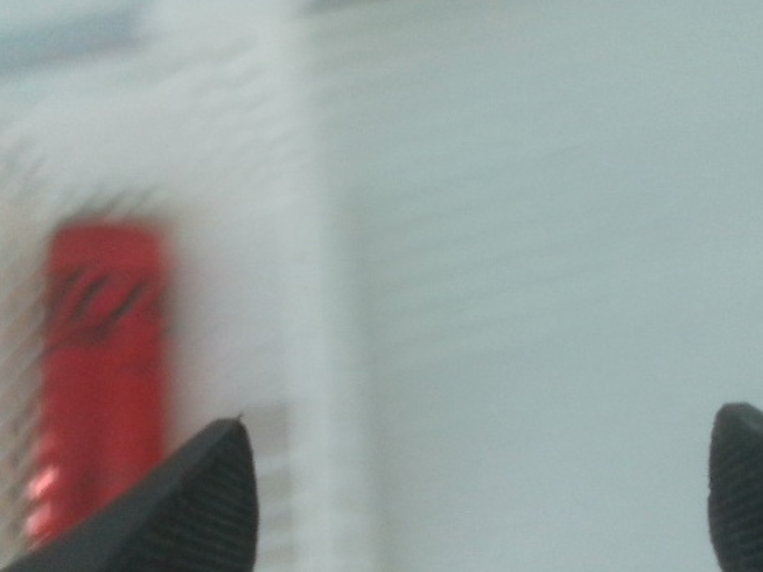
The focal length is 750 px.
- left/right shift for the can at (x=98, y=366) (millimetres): left by 168
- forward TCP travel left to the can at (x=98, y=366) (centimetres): 20.5
